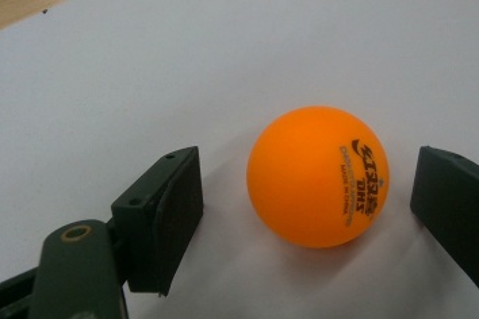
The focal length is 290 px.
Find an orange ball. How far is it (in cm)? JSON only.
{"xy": [318, 166], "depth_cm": 7.0}
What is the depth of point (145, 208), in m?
0.062
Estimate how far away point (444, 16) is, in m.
0.145
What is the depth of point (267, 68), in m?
0.132
